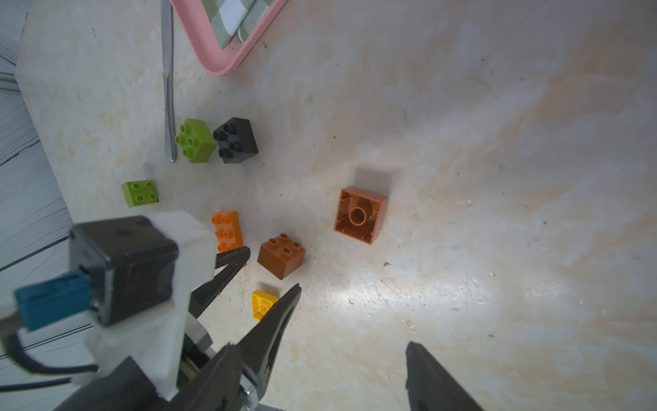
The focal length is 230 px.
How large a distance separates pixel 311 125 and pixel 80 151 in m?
0.528

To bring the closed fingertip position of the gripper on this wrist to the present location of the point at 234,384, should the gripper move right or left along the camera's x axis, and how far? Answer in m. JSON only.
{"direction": "left", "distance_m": 0.035}

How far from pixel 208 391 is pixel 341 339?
18.2 cm

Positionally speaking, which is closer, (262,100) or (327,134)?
(327,134)

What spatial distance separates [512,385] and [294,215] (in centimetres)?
20.5

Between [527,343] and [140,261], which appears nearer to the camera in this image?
[140,261]

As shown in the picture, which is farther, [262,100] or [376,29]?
[262,100]

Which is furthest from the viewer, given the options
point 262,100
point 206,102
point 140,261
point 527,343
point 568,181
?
point 206,102

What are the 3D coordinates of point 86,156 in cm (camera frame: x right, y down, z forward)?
(-45.0, -10.8, 43.6)

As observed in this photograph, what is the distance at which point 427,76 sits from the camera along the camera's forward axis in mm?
145

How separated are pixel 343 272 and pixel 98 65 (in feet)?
1.491

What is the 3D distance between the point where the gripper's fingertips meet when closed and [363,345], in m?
0.143

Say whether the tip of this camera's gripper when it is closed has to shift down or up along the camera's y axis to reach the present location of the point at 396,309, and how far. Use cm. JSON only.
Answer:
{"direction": "down", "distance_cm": 2.1}

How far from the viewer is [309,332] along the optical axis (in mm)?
250

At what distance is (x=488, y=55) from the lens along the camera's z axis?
129mm

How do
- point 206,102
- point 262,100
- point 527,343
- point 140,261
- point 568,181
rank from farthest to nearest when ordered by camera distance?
point 206,102
point 262,100
point 527,343
point 568,181
point 140,261

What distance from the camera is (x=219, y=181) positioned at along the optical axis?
0.267m

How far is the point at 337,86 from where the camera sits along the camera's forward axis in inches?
6.85

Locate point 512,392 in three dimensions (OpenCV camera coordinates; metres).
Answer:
(0.134, 0.116, 0.163)

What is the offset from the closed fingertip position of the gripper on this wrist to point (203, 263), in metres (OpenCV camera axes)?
(-0.055, -0.031, 0.009)

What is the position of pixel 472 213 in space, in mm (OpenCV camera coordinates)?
(97, -2, 150)

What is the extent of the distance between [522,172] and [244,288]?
0.284 m

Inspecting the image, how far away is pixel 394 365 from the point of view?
206mm

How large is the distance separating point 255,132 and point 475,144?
18.3cm

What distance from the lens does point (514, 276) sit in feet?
0.480

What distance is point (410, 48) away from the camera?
0.146m

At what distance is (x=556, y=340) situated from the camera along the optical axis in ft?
0.469
